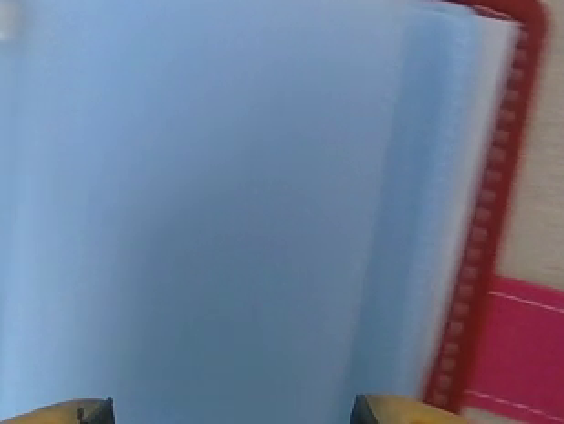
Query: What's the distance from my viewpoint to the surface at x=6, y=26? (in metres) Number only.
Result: 0.105
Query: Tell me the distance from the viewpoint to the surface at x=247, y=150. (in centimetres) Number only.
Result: 10.8
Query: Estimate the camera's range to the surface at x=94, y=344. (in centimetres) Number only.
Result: 11.3
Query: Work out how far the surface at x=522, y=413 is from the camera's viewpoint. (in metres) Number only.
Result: 0.118
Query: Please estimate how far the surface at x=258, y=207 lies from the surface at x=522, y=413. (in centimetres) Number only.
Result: 5.4
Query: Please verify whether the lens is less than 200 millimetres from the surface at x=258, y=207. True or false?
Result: True.
